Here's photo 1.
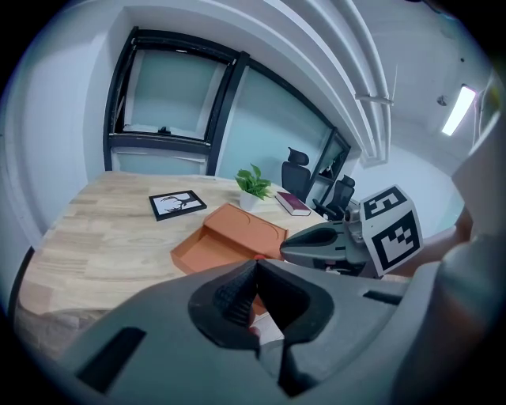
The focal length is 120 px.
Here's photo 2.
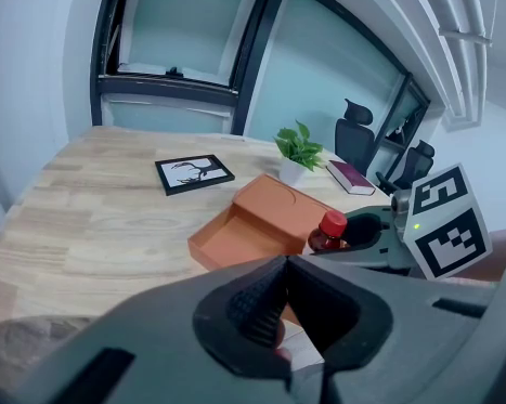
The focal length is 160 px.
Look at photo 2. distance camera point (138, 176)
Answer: About 0.430 m
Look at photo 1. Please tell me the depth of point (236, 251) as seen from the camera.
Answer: About 0.336 m
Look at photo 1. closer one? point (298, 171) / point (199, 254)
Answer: Point (199, 254)
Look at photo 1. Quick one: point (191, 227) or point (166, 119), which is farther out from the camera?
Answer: Point (166, 119)
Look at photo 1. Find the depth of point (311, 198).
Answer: About 2.360 m
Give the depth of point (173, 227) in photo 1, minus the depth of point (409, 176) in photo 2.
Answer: -1.209 m
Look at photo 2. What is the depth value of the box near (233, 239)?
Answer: About 0.346 m
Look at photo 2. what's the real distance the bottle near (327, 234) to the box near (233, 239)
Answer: About 0.210 m
